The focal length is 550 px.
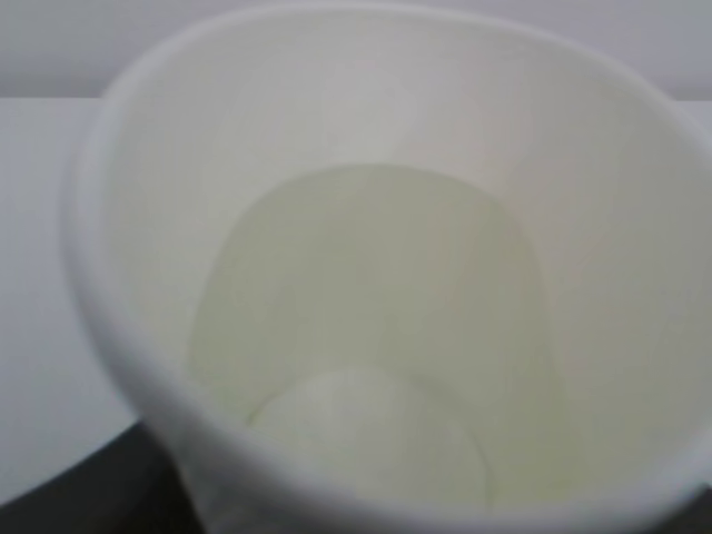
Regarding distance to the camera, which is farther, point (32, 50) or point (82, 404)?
point (32, 50)

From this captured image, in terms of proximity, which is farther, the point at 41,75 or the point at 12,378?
the point at 41,75

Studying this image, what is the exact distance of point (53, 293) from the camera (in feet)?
0.69

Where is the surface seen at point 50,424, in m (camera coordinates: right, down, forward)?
(-0.094, 0.054, 0.171)

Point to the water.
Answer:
(378, 335)

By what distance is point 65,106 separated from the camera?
31.5cm

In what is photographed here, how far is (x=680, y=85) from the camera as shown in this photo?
388 millimetres

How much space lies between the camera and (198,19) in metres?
0.32

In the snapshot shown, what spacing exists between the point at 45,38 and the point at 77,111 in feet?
0.17

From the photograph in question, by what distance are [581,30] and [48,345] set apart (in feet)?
1.13

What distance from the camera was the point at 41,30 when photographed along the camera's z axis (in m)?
0.32

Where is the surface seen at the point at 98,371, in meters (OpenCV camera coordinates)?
(-0.087, 0.041, 0.186)

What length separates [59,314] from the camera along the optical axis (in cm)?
20.3

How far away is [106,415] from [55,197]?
0.12 m

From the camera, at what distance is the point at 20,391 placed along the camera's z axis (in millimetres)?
179

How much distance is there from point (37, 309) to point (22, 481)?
6.8cm

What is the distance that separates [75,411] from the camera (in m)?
0.17
